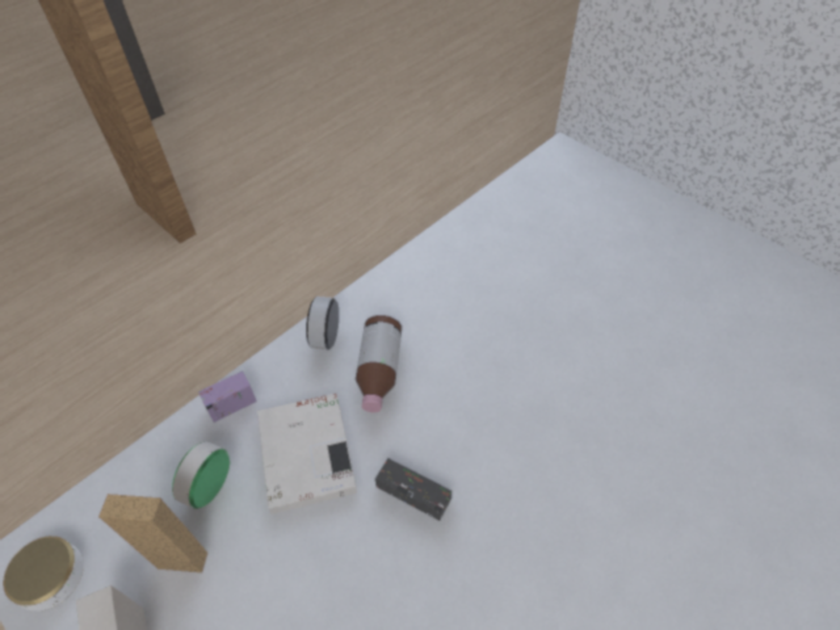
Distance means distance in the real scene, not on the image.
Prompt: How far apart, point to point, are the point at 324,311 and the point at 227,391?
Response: 187 millimeters.

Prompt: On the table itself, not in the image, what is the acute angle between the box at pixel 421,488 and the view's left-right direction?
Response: 29°.

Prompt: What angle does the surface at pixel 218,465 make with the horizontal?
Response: 90°.

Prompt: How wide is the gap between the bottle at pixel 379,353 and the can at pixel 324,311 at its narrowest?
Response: 47 millimeters.

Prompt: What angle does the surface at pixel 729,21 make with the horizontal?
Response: 90°.

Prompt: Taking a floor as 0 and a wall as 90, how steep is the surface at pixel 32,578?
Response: 0°.

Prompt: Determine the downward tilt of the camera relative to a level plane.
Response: 52°.

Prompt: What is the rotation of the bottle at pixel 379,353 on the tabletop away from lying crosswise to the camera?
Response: 85°.

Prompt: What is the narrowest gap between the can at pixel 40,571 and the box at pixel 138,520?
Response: 95 millimeters.

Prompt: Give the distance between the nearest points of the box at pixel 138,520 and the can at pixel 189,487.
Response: 45 millimeters.

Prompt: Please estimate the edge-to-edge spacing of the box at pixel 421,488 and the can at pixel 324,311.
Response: 212 millimeters.

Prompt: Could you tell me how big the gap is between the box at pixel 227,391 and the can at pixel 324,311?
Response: 107 millimeters.

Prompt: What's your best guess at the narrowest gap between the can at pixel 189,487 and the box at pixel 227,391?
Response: 61 millimeters.

